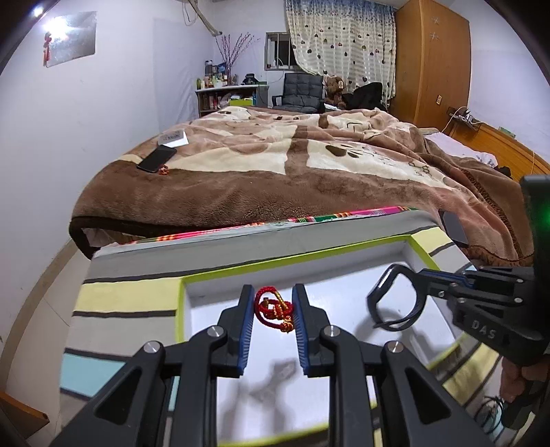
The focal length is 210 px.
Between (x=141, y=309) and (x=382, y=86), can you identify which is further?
(x=382, y=86)

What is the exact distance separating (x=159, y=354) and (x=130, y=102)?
1.800 metres

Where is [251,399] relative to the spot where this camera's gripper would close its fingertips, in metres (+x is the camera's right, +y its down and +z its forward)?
(-0.016, 0.096, 0.001)

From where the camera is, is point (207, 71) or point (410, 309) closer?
point (410, 309)

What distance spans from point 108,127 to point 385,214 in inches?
64.42

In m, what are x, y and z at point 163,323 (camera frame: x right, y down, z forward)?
(-0.110, 0.088, 0.180)

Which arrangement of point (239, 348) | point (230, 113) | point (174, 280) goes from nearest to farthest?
point (239, 348)
point (174, 280)
point (230, 113)

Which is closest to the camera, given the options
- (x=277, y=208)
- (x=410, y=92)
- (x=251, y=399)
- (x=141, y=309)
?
(x=251, y=399)

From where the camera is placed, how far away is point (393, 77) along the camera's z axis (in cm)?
153.2

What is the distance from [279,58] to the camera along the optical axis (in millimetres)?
1857

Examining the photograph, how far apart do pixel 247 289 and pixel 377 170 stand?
662 mm

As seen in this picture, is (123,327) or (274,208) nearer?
(123,327)

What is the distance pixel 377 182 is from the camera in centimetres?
57.7

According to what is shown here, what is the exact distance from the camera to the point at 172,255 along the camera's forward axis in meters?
0.250

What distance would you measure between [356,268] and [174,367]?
0.728 ft

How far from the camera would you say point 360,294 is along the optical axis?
0.210m

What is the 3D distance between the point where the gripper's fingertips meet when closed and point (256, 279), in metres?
0.080

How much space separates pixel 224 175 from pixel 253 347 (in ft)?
1.614

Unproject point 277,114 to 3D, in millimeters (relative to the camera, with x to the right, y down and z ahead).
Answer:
(33, -812, 1244)

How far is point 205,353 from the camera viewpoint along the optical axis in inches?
2.42

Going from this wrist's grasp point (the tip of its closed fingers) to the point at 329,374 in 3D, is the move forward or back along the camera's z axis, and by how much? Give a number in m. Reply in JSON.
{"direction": "back", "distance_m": 0.068}

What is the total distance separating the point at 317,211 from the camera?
16.96 inches

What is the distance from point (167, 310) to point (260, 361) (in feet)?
0.358

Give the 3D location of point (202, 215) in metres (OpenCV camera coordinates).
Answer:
(-0.152, -0.046, 0.445)

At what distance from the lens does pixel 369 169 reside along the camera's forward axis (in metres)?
0.615

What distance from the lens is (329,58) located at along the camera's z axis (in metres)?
1.678

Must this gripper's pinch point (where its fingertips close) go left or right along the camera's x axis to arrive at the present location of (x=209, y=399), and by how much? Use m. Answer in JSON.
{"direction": "left", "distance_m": 0.017}
